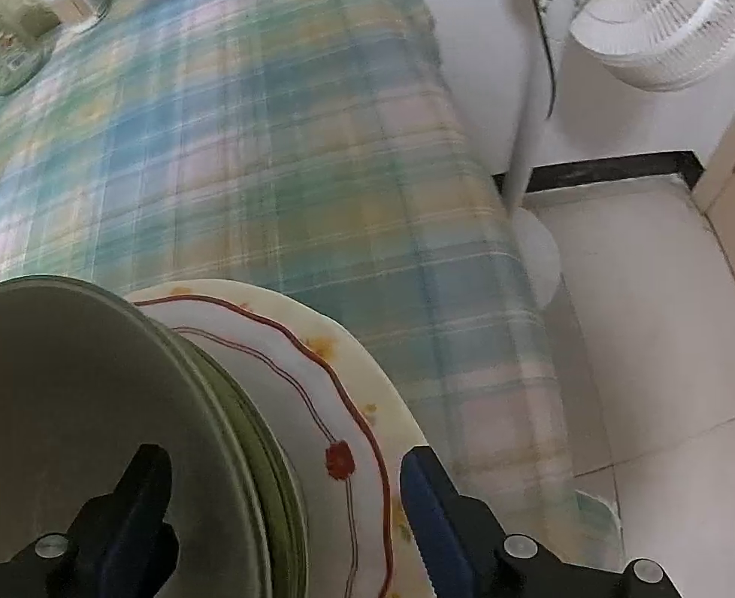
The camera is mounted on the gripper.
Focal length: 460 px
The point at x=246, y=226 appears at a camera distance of 246mm.
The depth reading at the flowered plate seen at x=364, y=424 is 146mm.
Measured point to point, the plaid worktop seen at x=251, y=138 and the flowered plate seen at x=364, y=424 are 202mm apart.
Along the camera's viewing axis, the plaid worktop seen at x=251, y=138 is 272mm out.
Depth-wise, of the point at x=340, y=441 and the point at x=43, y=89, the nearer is the point at x=340, y=441.
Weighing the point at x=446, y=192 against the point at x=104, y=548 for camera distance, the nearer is the point at x=104, y=548.
